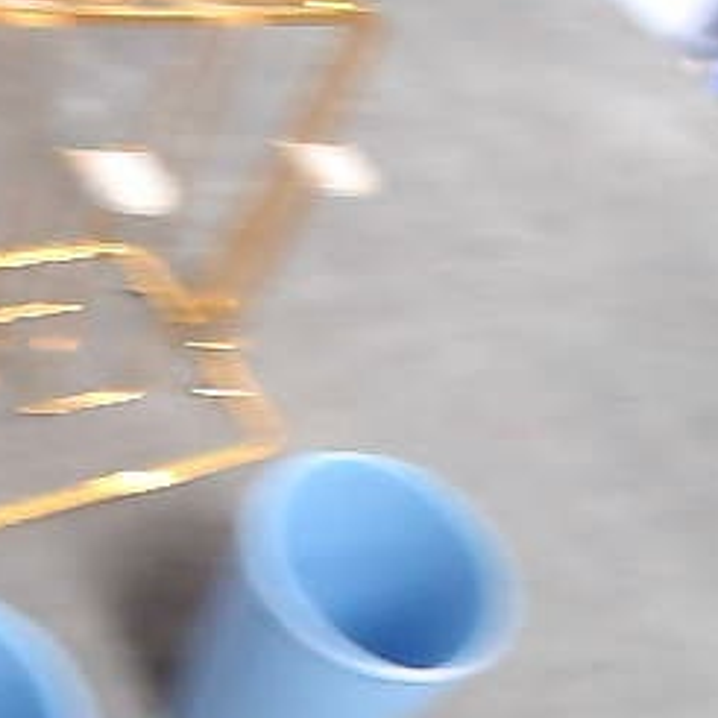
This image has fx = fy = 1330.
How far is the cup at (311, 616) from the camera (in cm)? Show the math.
Real size: about 12.0 cm
Edges: (176, 717), (463, 504)
Apparent size = sqrt((463 - 176)^2 + (717 - 504)^2) = 357 px
Distance = focal length * real size / apparent size = 1330 * 12.0 / 357 = 44.7 cm
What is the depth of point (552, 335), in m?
0.701
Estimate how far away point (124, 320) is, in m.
0.574
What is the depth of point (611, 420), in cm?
67.5
